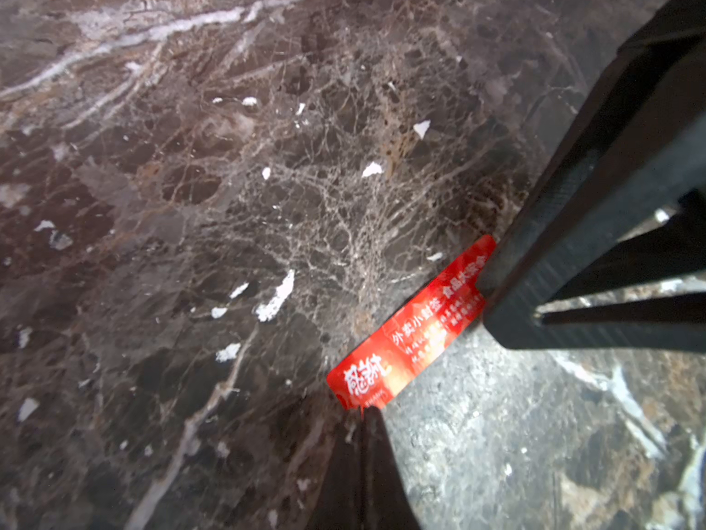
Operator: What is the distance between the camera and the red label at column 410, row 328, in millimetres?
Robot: 110
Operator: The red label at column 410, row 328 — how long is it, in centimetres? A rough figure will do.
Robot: 6
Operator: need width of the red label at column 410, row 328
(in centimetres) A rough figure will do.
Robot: 2
